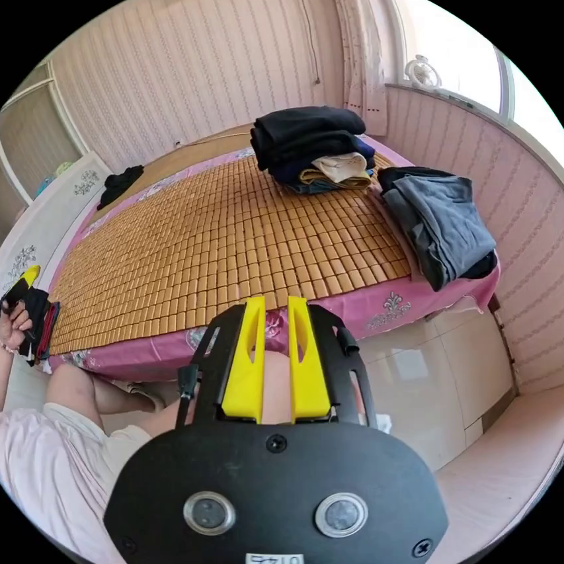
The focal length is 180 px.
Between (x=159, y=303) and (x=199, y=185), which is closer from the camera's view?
(x=159, y=303)

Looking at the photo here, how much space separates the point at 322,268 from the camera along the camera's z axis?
355 mm

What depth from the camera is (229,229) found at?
1.539 ft

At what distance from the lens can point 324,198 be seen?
481 mm

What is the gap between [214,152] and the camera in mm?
981

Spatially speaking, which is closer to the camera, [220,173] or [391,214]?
[391,214]

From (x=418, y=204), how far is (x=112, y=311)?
0.789 metres

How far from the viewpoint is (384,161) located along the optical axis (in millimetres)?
581

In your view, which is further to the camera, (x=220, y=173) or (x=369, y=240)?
(x=220, y=173)

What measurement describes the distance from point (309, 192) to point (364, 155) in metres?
0.190

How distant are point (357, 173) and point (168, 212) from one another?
66.5cm

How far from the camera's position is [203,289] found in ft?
1.215

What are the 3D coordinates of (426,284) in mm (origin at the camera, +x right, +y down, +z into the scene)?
(305, 0, 321)

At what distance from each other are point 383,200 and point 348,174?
114mm

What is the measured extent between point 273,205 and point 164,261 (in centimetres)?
34.0

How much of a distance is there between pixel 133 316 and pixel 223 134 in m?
1.659

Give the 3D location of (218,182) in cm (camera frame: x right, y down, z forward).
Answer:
(-25.0, -40.1, 66.2)

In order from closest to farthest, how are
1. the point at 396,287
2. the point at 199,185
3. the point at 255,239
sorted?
the point at 396,287, the point at 255,239, the point at 199,185

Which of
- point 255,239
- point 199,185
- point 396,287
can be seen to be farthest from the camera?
point 199,185

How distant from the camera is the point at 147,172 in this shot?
1169 millimetres

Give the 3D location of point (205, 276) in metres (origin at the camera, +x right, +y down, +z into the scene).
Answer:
(-0.172, -0.015, 0.393)

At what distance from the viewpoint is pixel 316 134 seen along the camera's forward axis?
14.65 inches

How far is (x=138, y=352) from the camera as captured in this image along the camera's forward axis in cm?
33.1
